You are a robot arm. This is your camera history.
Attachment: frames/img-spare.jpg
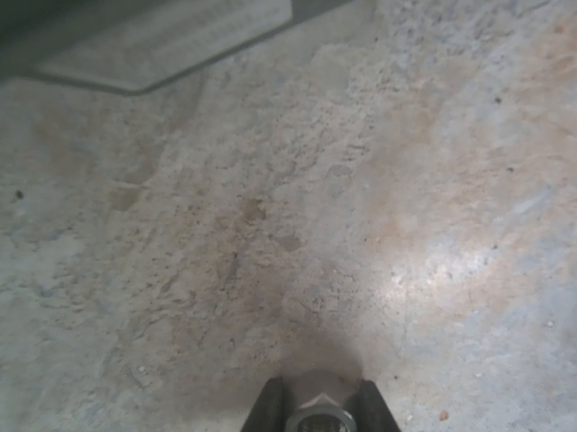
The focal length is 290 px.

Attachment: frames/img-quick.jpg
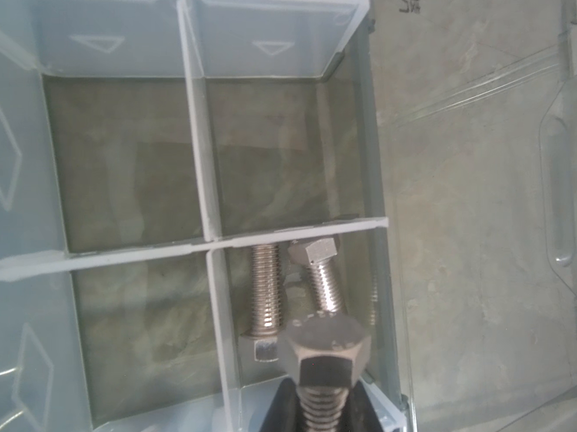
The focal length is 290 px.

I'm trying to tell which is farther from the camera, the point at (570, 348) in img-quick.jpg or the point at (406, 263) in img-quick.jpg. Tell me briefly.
My answer is the point at (570, 348) in img-quick.jpg.
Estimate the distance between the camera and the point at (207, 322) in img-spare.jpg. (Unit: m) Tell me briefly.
Depth: 0.092 m.
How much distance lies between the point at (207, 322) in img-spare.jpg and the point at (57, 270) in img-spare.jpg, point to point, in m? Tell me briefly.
I'd say 0.044 m.
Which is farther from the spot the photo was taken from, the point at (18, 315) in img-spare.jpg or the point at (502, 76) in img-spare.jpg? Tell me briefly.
That would be the point at (18, 315) in img-spare.jpg.
